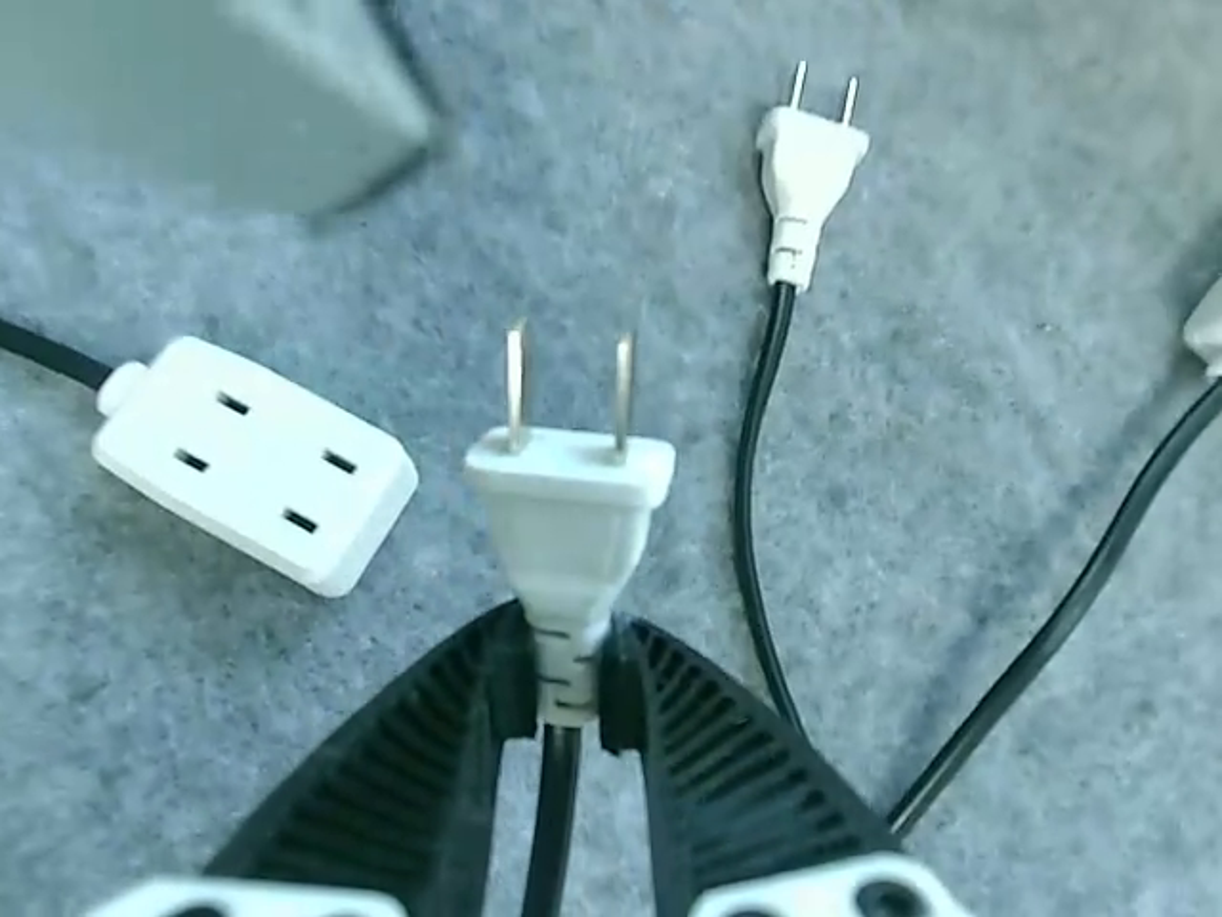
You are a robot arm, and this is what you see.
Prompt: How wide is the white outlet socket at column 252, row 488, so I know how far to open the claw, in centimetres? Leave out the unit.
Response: 2.9

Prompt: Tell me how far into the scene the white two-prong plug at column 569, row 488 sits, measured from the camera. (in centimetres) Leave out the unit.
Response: 9.7

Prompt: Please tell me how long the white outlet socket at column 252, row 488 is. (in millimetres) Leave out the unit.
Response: 57

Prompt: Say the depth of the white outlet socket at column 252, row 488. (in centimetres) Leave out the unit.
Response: 14.8

